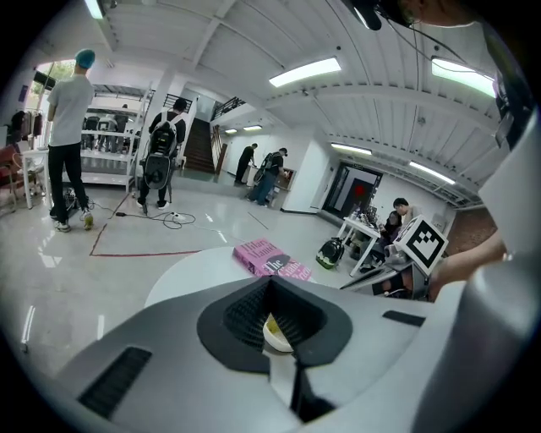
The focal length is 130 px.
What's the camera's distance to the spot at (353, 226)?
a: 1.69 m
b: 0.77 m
a: 1.69 m
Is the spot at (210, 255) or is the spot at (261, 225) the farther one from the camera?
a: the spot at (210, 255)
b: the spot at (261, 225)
b: the spot at (261, 225)
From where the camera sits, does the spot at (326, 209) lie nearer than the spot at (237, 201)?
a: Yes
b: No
b: No
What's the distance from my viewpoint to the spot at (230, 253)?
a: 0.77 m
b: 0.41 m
b: 0.41 m
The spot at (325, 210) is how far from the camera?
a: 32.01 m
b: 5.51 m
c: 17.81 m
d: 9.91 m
b: 5.51 m
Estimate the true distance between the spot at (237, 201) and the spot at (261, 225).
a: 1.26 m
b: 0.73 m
a: 1.26 m
